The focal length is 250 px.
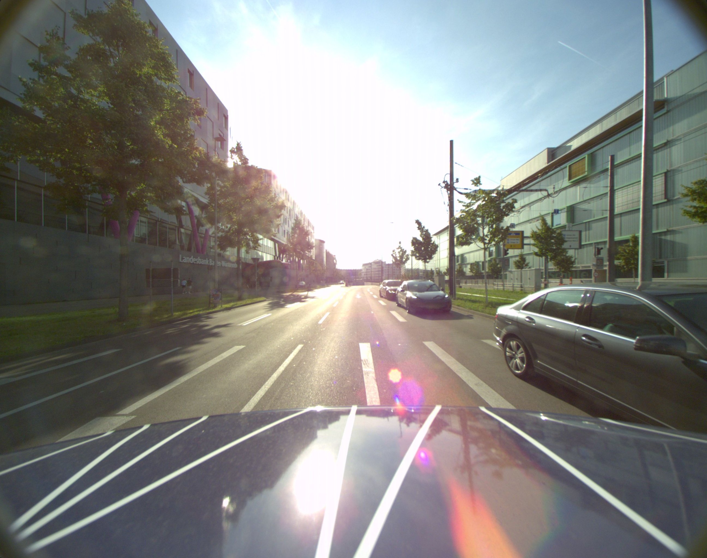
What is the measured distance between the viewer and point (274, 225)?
21265 mm

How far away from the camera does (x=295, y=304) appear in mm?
17689

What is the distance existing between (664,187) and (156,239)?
59772 mm

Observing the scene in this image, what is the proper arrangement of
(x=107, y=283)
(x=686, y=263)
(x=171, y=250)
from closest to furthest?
(x=107, y=283) < (x=171, y=250) < (x=686, y=263)

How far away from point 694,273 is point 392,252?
33.6 m

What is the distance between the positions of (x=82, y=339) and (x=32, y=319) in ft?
20.6

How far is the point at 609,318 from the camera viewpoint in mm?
3731

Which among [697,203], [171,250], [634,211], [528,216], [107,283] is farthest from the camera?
[528,216]

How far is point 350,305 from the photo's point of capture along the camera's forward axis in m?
16.2

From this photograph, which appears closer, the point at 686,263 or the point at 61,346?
the point at 61,346

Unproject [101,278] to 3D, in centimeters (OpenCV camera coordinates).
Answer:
(-1974, -22, 1932)

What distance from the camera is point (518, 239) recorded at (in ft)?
101

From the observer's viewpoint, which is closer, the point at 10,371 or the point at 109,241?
the point at 10,371

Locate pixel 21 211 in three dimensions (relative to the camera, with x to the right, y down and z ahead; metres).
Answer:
(-21.59, -4.58, 16.08)

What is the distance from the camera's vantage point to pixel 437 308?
1017 centimetres

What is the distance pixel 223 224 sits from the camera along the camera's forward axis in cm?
2013

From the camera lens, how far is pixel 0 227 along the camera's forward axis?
13898 mm

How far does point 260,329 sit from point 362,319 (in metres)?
4.05

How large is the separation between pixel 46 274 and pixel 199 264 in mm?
15599

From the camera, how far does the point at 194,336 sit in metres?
7.99

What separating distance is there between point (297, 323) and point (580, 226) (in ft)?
173

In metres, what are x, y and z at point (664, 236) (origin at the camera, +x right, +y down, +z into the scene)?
(37.98, -5.51, 30.41)
